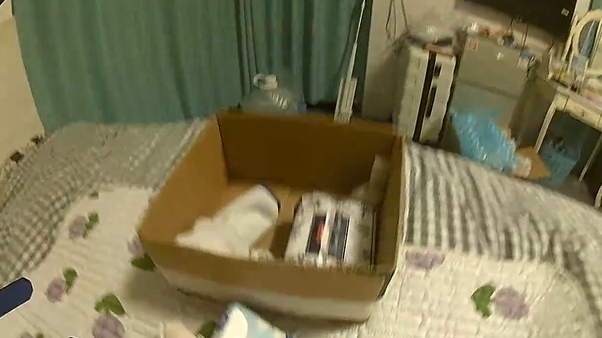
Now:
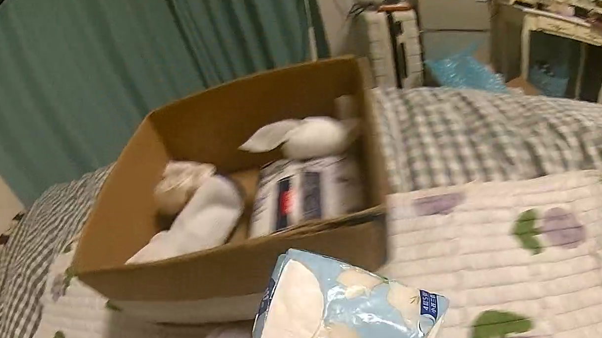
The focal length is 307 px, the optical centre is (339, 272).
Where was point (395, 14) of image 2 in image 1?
[437, 57]
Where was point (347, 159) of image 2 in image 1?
[367, 209]
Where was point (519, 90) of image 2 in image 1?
[527, 161]
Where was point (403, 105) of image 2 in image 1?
[420, 167]
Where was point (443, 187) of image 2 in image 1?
[429, 247]
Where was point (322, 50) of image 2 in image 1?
[358, 66]
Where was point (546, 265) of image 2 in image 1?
[489, 327]
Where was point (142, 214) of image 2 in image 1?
[194, 201]
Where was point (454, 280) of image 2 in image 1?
[420, 319]
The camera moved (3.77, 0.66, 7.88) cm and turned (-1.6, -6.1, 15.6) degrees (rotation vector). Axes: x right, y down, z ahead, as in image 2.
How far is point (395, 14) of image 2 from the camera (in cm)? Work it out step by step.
Match in image 1: (437, 57)
Lens distortion: too large to triangulate
Estimated depth ≈ 108.6 cm
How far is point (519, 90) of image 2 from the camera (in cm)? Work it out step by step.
Match in image 1: (527, 161)
Lens distortion: too large to triangulate
Estimated depth ≈ 107.0 cm
